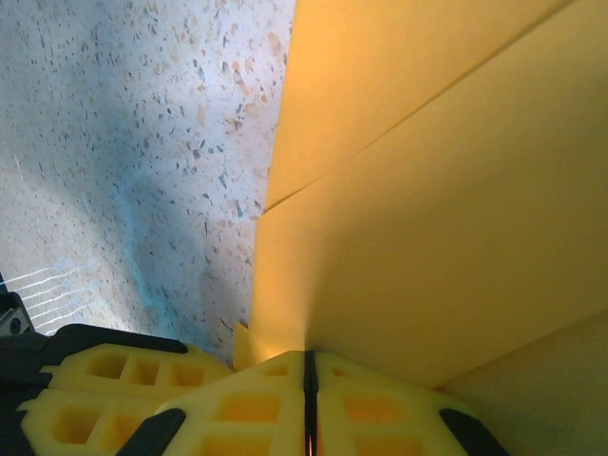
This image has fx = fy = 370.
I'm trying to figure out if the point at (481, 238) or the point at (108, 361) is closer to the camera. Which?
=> point at (481, 238)
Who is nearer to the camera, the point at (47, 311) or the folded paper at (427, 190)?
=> folded paper at (427, 190)
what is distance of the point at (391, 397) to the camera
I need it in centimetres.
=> 6.8
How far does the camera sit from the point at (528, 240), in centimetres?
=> 5.2
